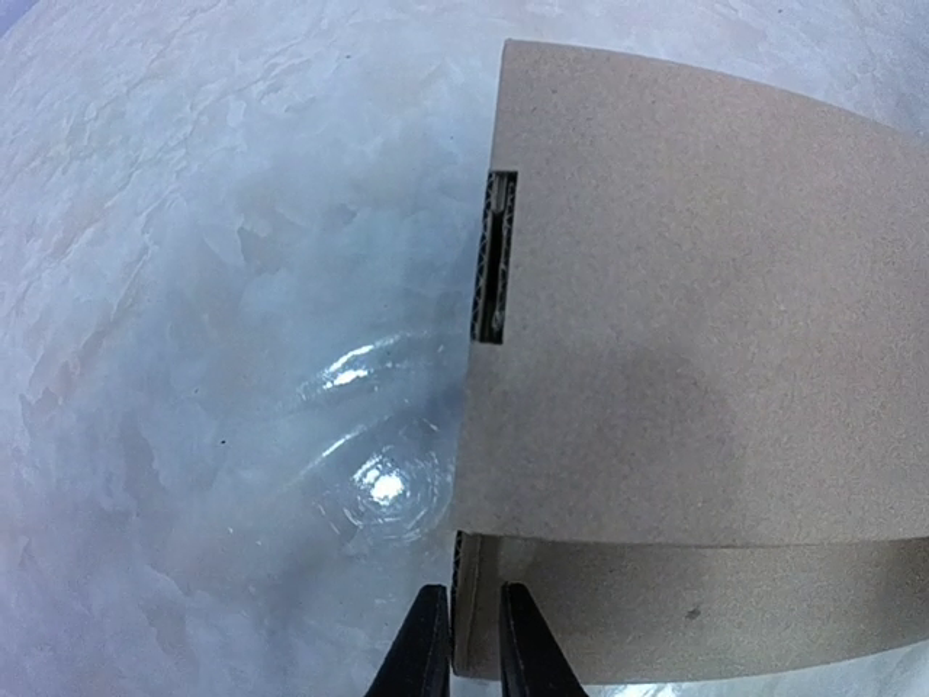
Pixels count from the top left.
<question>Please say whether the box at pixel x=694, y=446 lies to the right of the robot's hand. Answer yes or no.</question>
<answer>Yes.</answer>
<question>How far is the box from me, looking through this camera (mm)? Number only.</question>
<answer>77</answer>
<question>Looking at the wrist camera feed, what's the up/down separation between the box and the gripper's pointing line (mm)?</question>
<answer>39 up</answer>
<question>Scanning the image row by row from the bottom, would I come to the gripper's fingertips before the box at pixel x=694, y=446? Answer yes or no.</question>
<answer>Yes.</answer>
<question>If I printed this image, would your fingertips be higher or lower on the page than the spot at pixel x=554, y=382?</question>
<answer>Lower.</answer>
